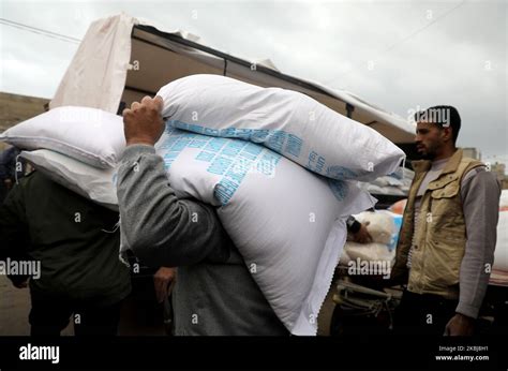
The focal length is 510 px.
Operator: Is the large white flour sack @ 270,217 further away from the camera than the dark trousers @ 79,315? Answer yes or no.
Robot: no
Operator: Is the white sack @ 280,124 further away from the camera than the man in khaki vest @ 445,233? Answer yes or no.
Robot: no
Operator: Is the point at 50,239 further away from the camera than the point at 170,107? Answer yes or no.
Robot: yes
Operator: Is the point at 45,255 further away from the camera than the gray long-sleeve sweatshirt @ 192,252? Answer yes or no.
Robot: yes
